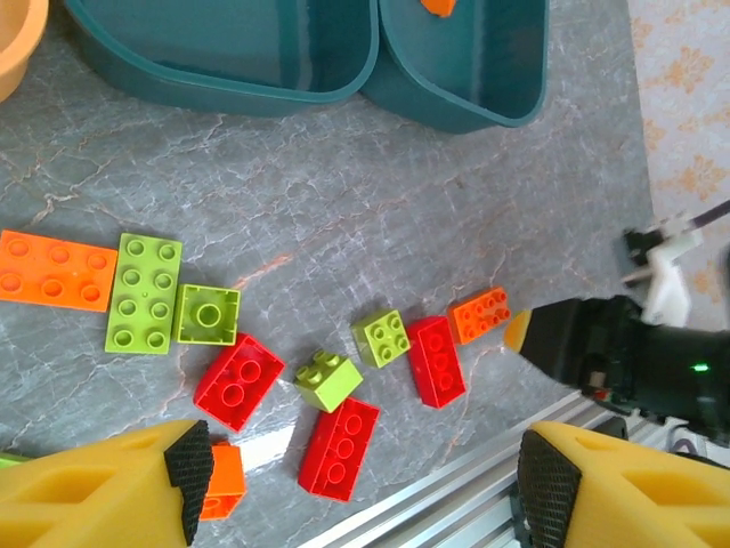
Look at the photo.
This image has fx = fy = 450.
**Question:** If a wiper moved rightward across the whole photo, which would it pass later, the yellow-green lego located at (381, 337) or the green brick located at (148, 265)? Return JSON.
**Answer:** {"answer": "the yellow-green lego"}

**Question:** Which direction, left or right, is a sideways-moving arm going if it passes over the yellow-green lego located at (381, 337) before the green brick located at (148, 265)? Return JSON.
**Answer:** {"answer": "left"}

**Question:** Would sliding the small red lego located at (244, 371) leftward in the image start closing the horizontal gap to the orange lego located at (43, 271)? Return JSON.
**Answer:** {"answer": "yes"}

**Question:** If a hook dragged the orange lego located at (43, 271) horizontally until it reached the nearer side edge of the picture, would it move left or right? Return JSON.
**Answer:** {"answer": "left"}

